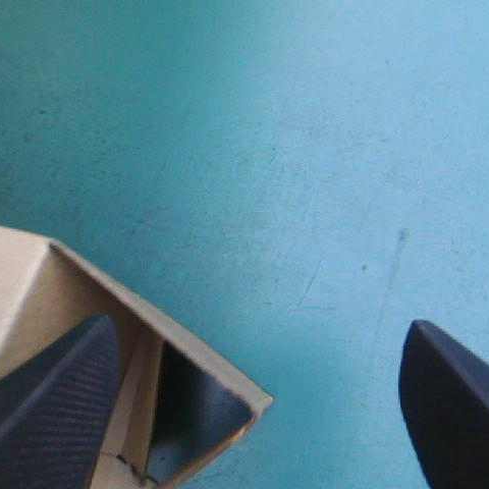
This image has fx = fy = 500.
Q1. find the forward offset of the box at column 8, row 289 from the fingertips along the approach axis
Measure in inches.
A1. Around 2.7 inches

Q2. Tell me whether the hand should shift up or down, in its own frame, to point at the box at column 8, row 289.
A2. Down

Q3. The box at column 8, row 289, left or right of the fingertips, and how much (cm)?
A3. 9.5 centimetres left

